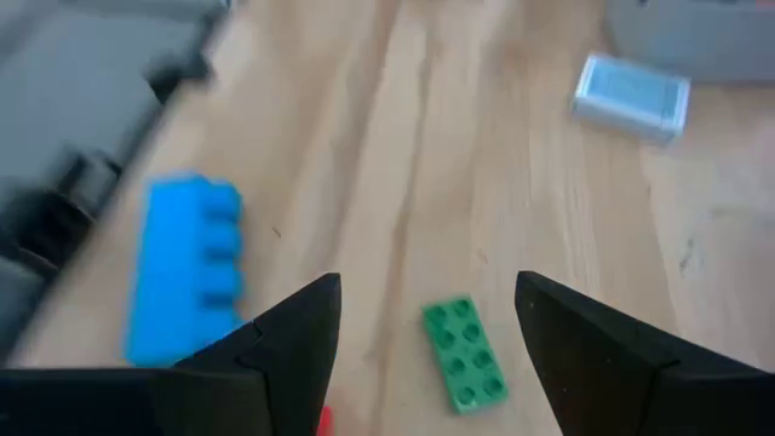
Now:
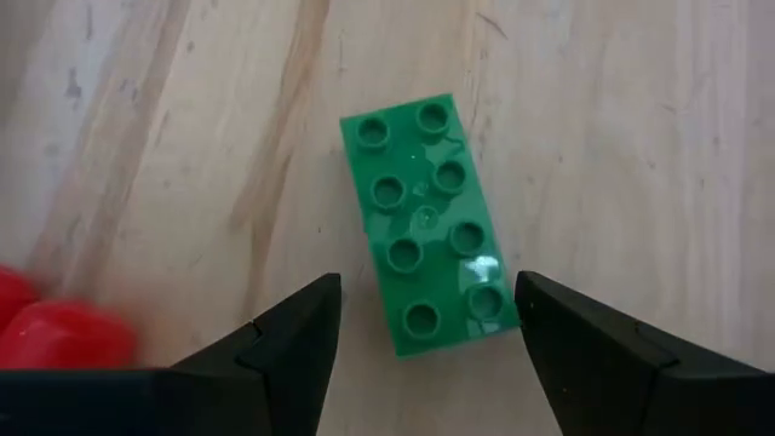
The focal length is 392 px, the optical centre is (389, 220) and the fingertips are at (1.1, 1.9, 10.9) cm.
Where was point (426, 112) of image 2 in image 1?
[460, 302]
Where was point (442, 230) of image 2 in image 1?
[471, 354]
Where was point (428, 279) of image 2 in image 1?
[467, 375]
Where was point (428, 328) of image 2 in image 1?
[470, 398]
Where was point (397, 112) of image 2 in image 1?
[447, 303]
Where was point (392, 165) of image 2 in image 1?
[447, 326]
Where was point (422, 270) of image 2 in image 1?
[465, 372]
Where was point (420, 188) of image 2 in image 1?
[460, 336]
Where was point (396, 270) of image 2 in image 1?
[454, 372]
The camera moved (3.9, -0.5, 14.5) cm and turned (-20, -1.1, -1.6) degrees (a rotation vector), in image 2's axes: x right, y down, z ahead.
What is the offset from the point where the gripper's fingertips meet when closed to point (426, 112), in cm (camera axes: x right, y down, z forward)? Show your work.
Same point in image 1: (460, 302)
Lens distortion: small
With the camera's turn undone = (460, 302) rotated by (20, 1.1, 1.6) degrees = (467, 166)
Parallax in y = 166 − 112 = 54 px
Pixels from centre = 166 − 220 = -54 px
Depth = (focal length × move down − pixels from centre × move ahead) ÷ parallax = (392 × (-0.5) − (-54) × 14.5) ÷ 54 = (-196 − (-783)) ÷ 54 = 587 ÷ 54 = 10.9 cm
Right of the camera = (x − centre x) × depth ÷ focal length = (426 − 389) × 10.9 ÷ 392 = 1.0 cm
Down from the camera = (y − centre y) × depth ÷ focal length = (112 − 220) × 10.9 ÷ 392 = -3.0 cm
Offset = (right, down, depth) − fingertips = (1.0, -3.0, 10.9) − (1.1, 1.9, 10.9) = (-0.1, -4.9, 0.0) cm
Between the fingers? no
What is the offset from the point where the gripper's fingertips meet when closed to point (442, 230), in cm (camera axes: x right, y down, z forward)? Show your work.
Same point in image 1: (471, 354)
Lens distortion: small
With the camera's turn undone = (471, 354) rotated by (20, 1.1, 1.6) degrees = (473, 215)
Parallax in x = 473 − 442 = 31 px
Pixels from centre = 473 − 389 = 84 px
Depth = (focal length × move right − pixels from centre × move ahead) ÷ parallax = (392 × 3.9 − 84 × 14.5) ÷ 31 = (1528.8 − 1218) ÷ 31 = 310.8 ÷ 31 = 10.0 cm
Right of the camera = (x − centre x) × depth ÷ focal length = (442 − 389) × 10.0 ÷ 392 = 1.4 cm
Down from the camera = (y − centre y) × depth ÷ focal length = (230 − 220) × 10.0 ÷ 392 = 0.3 cm
Offset = (right, down, depth) − fingertips = (1.4, 0.3, 10.0) − (1.1, 1.9, 10.9) = (0.3, -1.6, -0.9) cm
Between the fingers? no
